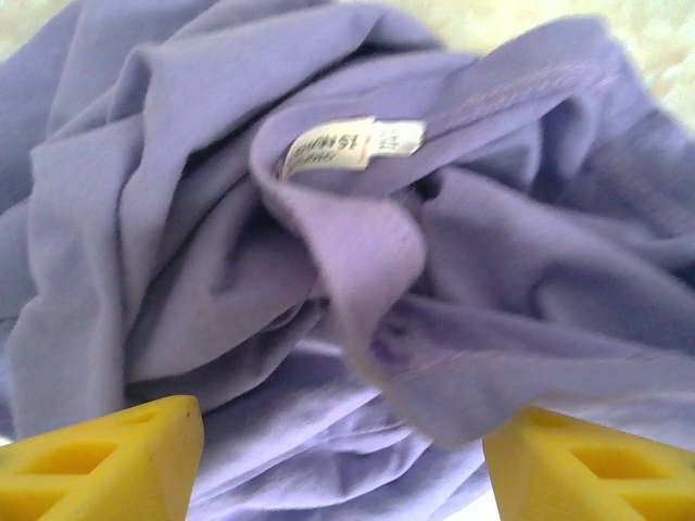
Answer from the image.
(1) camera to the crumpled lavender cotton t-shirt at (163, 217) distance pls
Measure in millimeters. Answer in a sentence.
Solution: The depth of the crumpled lavender cotton t-shirt at (163, 217) is 108 mm.
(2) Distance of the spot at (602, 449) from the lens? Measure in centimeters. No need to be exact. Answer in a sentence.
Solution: The spot at (602, 449) appears at a camera distance of 7 cm.
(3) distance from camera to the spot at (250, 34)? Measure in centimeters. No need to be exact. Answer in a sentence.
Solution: The spot at (250, 34) appears at a camera distance of 11 cm.
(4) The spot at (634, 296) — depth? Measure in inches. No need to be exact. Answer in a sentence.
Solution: The camera sees the spot at (634, 296) at a depth of 4 in.
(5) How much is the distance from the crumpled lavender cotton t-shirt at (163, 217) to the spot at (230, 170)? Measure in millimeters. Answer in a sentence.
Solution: A string stretched from the crumpled lavender cotton t-shirt at (163, 217) to the spot at (230, 170) would measure 22 mm.
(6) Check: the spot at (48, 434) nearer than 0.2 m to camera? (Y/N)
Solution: Y
